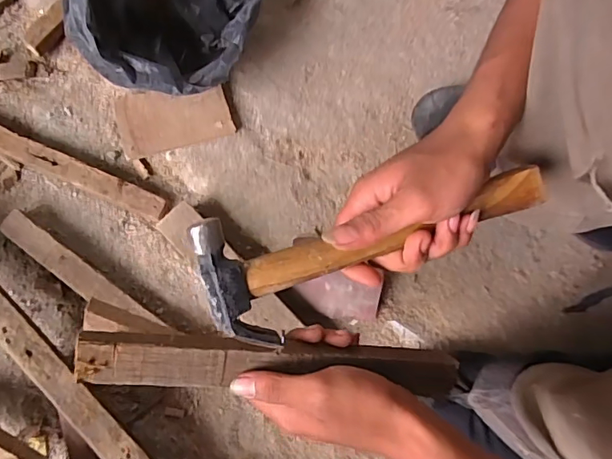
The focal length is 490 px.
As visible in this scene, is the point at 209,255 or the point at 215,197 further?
the point at 215,197

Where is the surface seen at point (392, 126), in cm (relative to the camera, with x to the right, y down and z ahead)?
(10.1, -12.6, 59.2)

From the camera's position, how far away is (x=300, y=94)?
58.5 centimetres

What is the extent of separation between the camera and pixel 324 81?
0.59m

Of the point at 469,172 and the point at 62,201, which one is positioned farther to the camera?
the point at 62,201

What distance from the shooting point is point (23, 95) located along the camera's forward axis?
1.800ft

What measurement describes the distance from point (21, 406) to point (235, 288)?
33.0 cm

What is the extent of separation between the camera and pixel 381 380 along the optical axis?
33.5 centimetres

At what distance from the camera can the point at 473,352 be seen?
0.52 m

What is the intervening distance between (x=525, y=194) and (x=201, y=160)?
1.104 feet

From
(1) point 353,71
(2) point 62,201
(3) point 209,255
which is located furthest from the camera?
(1) point 353,71

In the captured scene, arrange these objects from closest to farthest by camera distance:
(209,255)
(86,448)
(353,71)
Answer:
1. (209,255)
2. (86,448)
3. (353,71)

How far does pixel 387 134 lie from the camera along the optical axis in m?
0.59

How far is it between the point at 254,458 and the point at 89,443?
16.2cm

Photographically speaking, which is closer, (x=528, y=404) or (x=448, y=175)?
(x=448, y=175)

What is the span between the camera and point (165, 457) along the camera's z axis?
492 millimetres

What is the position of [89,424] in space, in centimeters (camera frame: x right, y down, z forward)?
(-20.4, 18.0, 44.7)

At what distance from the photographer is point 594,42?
0.27 meters

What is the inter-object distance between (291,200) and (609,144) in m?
0.30

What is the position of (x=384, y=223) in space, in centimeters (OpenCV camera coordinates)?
(4.9, -0.6, 32.2)

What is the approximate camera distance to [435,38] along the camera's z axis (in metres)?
0.64

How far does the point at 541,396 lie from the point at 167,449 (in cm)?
34.6

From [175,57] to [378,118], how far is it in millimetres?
253
